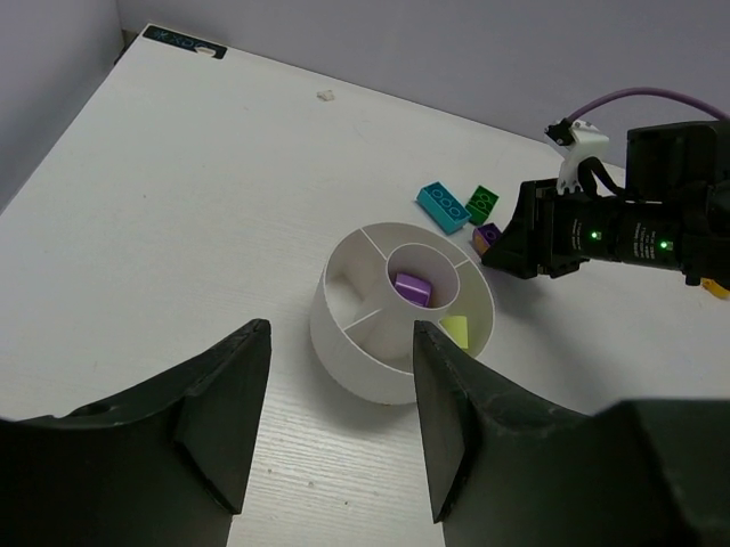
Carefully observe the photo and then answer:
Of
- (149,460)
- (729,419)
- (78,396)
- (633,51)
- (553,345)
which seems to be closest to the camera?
(729,419)

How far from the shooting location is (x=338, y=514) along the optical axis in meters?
0.348

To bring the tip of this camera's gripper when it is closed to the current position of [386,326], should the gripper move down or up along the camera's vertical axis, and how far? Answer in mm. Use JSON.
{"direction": "down", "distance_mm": 22}

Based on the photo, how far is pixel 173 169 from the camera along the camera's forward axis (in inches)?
19.59

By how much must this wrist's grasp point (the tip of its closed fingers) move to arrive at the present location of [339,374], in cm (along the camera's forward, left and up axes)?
(22.3, 0.9, -6.3)

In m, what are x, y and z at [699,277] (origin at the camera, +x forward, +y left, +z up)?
(0.336, -0.260, 0.000)

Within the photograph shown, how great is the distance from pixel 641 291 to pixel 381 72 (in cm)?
47.8

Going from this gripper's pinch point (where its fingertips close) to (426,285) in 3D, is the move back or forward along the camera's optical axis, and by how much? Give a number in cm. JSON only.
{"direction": "forward", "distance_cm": 23.3}

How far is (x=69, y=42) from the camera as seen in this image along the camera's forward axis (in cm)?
52.9

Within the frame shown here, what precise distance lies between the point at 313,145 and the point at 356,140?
0.064 meters

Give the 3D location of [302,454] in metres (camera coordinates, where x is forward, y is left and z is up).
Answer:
(0.366, 0.044, -0.145)

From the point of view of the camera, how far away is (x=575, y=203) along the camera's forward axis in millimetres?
416

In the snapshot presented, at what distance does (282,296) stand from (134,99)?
0.324 metres

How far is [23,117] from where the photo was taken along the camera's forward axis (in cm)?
47.7

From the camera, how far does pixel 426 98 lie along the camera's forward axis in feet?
2.269

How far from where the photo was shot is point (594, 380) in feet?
1.601

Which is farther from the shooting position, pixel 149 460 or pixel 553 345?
pixel 553 345

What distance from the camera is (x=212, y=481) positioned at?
0.091m

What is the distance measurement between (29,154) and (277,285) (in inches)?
12.74

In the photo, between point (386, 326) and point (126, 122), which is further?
point (126, 122)

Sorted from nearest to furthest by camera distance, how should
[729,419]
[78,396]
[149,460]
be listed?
[729,419]
[149,460]
[78,396]

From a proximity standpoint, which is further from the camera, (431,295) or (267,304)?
(267,304)

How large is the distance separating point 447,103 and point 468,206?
8.87 inches

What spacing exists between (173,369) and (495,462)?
0.071 meters

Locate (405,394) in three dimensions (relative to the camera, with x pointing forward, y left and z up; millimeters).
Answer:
(365, -40, -95)

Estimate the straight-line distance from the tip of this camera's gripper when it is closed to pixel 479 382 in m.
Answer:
0.066

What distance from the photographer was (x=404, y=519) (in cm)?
35.8
